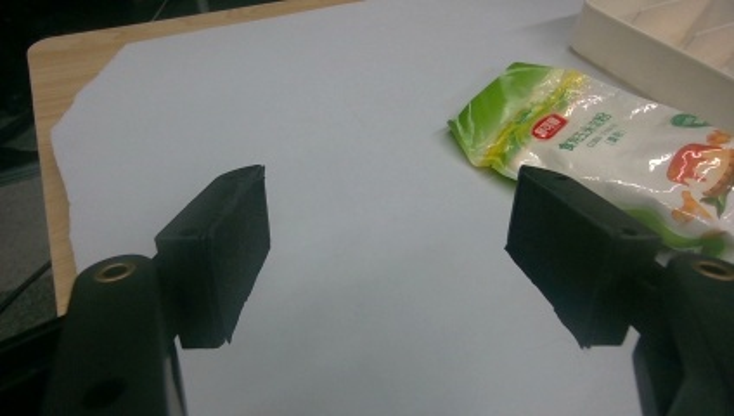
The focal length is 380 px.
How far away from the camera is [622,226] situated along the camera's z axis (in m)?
0.075

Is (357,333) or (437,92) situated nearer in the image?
(357,333)

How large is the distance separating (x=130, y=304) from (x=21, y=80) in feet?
5.455

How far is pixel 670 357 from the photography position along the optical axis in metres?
0.061

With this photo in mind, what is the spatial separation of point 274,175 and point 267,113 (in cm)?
7.2

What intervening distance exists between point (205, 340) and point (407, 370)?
0.439 ft

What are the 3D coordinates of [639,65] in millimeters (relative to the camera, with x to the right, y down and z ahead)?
(256, -135, 350)

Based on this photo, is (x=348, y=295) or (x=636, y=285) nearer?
(x=636, y=285)

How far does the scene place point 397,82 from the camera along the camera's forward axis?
0.351m

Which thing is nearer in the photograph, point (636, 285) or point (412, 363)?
point (636, 285)

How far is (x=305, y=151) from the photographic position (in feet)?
0.924

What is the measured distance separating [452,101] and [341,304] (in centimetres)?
21.9

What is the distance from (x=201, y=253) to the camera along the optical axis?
73 mm

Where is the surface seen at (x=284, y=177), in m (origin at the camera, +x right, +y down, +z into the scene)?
(-0.058, -0.021, 0.264)

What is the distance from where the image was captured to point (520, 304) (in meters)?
0.217

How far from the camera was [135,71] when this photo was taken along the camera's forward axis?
32.8 cm

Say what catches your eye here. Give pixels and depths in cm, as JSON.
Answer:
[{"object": "bag", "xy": [598, 130], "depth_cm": 28.3}]

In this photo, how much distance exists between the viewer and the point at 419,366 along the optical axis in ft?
0.624
